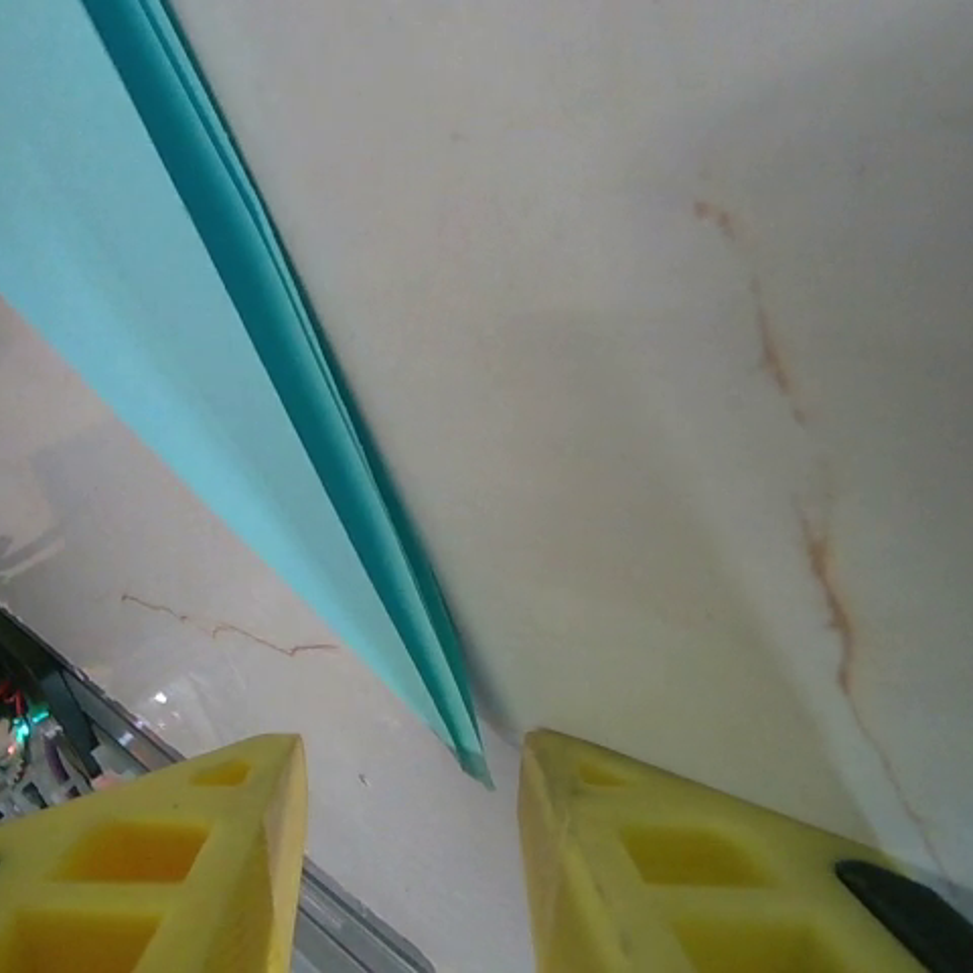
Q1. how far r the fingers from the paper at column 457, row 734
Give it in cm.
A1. ~0.9 cm

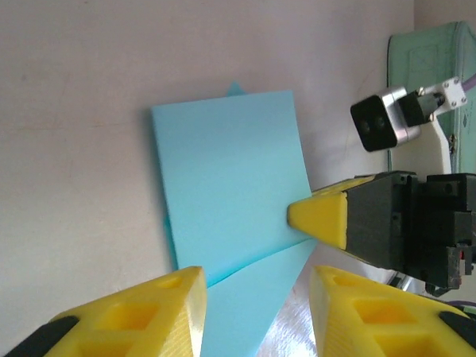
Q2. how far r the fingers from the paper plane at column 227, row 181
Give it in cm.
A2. ~9.8 cm

